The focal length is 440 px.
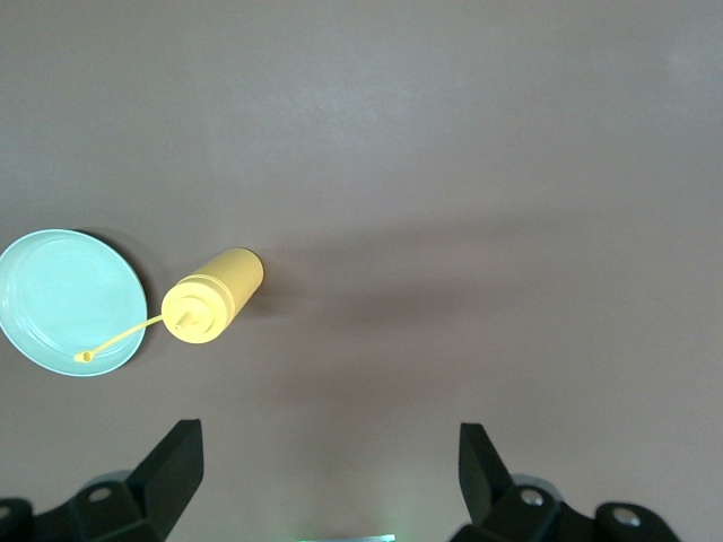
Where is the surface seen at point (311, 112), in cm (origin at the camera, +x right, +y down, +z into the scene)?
(-6.3, -19.0, 51.6)

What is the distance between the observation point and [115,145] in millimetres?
530

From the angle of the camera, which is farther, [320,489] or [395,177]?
[320,489]

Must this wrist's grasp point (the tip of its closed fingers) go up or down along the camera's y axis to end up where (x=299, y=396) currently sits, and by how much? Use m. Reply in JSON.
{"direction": "down", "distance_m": 0.114}

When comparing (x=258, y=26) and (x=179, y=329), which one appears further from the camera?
(x=258, y=26)

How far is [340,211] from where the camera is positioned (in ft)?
1.784

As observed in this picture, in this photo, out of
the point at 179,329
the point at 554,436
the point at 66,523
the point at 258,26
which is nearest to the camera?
the point at 66,523

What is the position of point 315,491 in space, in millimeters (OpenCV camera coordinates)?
(-73, 328, 651)

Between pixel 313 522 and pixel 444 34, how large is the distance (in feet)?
2.285

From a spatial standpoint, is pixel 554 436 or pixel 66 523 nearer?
pixel 66 523

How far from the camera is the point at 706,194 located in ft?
1.742

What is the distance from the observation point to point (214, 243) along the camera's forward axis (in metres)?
0.558

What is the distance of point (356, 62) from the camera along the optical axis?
1.643ft

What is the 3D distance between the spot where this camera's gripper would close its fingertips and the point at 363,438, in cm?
49.5

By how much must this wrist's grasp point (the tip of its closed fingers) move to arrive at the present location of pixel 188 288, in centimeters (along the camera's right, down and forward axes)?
(-15.2, -4.5, 23.9)

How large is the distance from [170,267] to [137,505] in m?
0.502

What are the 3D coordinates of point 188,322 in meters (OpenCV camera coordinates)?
(-0.160, 0.045, 0.396)

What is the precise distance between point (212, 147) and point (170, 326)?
23.6 centimetres

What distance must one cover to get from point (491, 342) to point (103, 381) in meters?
0.543

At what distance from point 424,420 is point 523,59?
1.572 feet

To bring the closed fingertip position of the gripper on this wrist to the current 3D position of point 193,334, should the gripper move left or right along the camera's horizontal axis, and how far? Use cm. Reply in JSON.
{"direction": "left", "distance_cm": 14.8}

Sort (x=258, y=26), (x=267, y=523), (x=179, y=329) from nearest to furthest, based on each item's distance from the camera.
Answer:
(x=179, y=329), (x=258, y=26), (x=267, y=523)

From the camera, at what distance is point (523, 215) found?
0.541 m

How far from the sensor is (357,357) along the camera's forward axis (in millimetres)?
593

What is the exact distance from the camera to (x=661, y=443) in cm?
62.0

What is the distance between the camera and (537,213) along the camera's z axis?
0.540 metres

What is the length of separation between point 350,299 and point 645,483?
0.516 m
